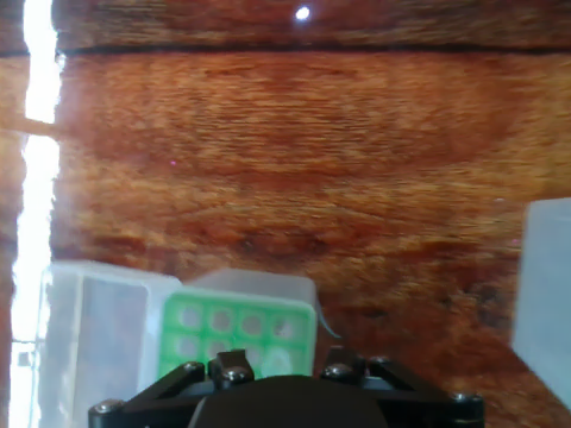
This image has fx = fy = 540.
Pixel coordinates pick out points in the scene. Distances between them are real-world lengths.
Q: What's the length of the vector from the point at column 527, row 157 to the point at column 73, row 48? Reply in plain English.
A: My estimate is 14.5 in.
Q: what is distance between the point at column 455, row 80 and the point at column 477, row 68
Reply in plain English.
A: ~0.7 in
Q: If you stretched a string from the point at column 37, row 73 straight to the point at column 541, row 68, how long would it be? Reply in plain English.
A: 15.6 in or so.
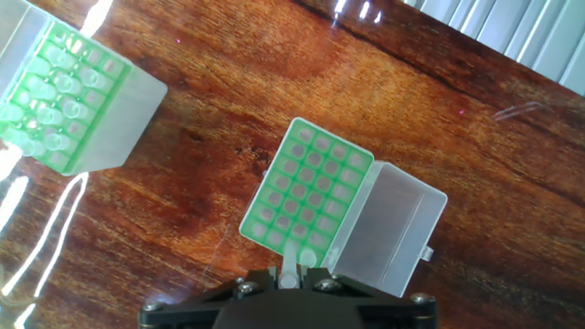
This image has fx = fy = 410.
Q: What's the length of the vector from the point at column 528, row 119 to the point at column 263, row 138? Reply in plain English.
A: My estimate is 13.0 in.
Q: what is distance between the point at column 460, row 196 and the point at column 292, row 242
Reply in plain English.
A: ~9.8 in
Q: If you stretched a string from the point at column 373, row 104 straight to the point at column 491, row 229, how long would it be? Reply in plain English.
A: 8.4 in or so.
